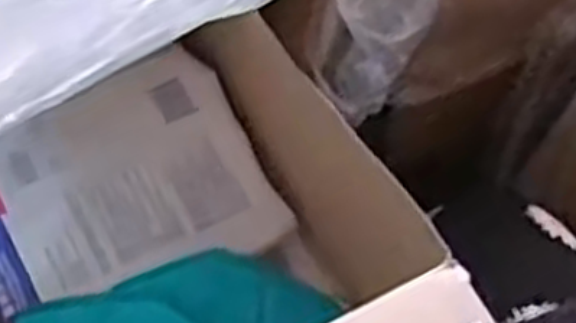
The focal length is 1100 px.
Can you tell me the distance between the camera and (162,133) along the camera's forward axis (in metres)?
0.573

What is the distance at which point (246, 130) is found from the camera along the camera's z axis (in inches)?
23.69

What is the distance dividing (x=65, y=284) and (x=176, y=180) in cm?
7.8

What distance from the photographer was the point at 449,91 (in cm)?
69.8

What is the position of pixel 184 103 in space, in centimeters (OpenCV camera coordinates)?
(-5.5, -3.1, 58.1)

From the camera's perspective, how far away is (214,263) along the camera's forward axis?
52.9 cm

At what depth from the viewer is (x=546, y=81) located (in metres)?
0.698

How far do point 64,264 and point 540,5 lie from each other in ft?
1.071

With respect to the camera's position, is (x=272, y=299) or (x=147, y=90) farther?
(x=147, y=90)

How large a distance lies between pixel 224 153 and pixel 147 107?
49 millimetres

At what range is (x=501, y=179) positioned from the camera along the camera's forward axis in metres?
0.718

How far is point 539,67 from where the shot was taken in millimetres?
690

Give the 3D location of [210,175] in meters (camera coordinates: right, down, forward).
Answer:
(-0.040, 0.007, 0.563)

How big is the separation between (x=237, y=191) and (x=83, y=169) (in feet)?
0.263

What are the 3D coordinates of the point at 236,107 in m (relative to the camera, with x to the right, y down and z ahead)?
(-0.029, -0.030, 0.600)

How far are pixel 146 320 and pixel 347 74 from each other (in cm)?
20.1

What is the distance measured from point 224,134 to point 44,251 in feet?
0.368

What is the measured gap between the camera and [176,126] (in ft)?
1.885

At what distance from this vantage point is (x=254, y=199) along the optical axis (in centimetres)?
56.5
